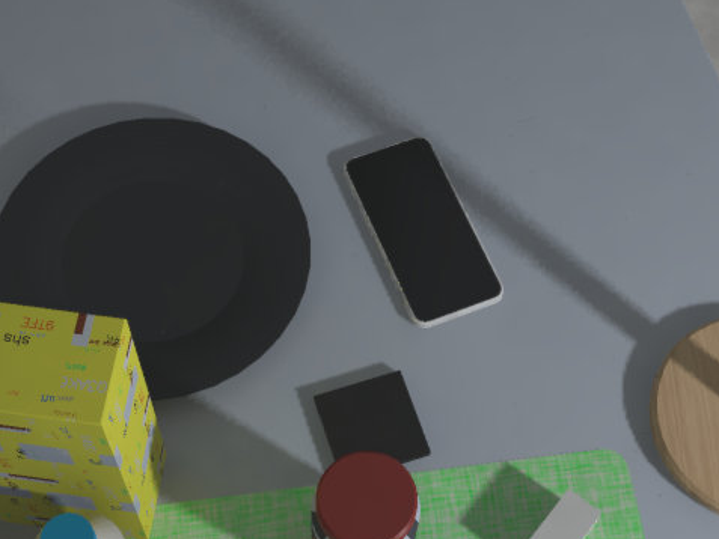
3D distance between the tile at pixel (373, 419) and the jar at pixel (364, 524) (metres) ... 0.153
camera-to-jar at pixel (364, 524) distance (metres) ... 0.791
the tile at pixel (373, 419) z-depth (metres) ... 0.937
the surface at (148, 214) z distance from camera (metres) ... 1.008
the surface at (365, 219) camera range (metres) ... 1.008
3D dist the surface at (365, 219) to the surface at (267, 313) (metres) ... 0.106
depth at the surface at (181, 390) (metres) ... 0.935
